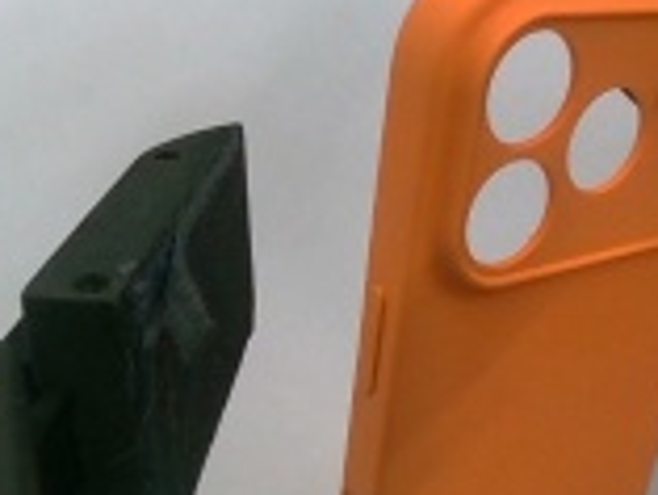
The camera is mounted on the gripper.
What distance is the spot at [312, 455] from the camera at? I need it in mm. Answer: It's about 264 mm away.
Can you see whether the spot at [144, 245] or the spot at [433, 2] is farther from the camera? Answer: The spot at [433, 2].
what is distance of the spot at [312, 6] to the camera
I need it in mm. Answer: The camera is 385 mm from the spot at [312, 6].
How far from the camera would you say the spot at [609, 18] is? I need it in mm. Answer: The depth is 128 mm.
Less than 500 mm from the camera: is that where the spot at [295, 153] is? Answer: yep
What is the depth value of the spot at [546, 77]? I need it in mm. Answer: 382 mm, roughly.
